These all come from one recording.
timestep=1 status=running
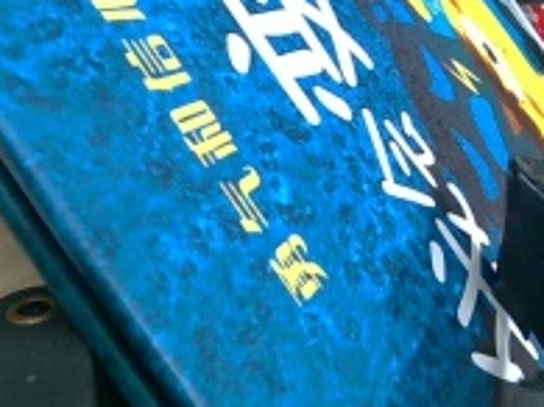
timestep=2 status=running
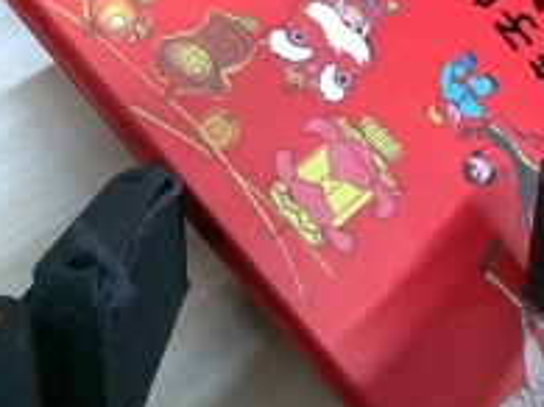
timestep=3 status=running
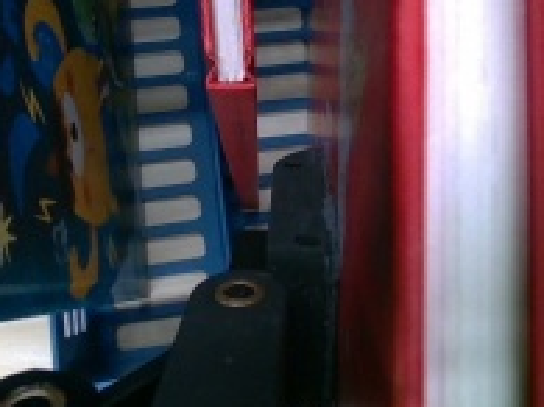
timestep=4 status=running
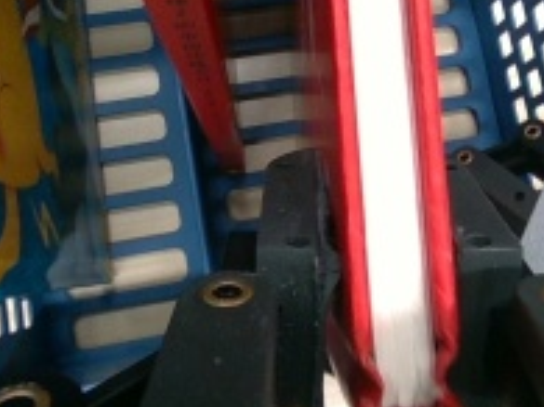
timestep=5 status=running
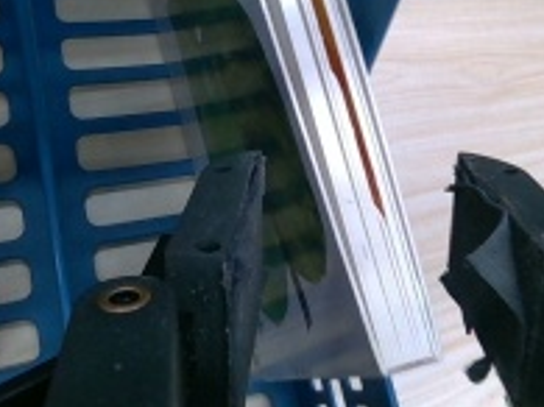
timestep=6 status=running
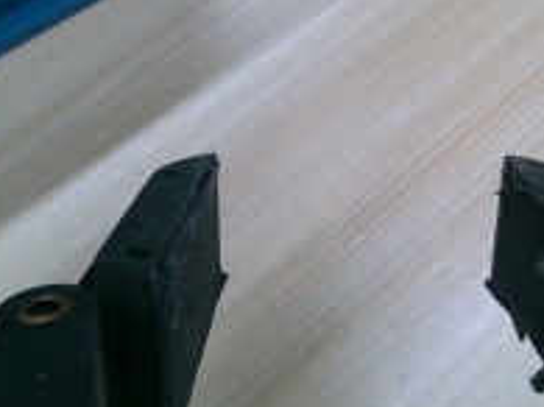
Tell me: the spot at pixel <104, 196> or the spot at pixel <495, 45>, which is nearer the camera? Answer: the spot at pixel <104, 196>
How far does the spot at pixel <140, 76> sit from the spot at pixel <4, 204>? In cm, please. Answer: about 4.9 centimetres
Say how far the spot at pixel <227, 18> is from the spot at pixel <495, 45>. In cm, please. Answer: about 8.4 centimetres
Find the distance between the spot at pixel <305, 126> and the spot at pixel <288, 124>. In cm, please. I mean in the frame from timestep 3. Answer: about 1.1 centimetres
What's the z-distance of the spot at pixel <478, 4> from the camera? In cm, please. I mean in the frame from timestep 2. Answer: about 10.6 centimetres
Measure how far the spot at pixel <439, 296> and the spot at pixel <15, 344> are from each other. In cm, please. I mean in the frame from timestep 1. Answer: about 6.2 centimetres
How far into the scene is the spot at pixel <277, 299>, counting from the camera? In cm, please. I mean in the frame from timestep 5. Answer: about 18.6 centimetres
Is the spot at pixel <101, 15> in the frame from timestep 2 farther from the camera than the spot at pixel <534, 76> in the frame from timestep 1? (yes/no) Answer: no
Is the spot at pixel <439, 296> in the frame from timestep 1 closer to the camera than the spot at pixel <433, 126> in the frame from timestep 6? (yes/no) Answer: yes
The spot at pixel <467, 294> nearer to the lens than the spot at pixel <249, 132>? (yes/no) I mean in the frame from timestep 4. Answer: yes
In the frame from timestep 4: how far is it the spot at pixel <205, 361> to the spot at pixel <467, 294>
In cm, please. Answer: about 3.7 centimetres
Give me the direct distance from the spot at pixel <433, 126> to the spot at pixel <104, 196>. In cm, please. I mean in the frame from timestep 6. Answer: about 9.4 centimetres
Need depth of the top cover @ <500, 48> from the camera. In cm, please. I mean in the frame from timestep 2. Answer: about 10.4 centimetres
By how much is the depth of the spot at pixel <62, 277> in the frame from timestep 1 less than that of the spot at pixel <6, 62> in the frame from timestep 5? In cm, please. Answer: 19.6 centimetres
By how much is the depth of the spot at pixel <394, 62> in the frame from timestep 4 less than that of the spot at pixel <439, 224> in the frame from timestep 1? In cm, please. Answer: 3.2 centimetres
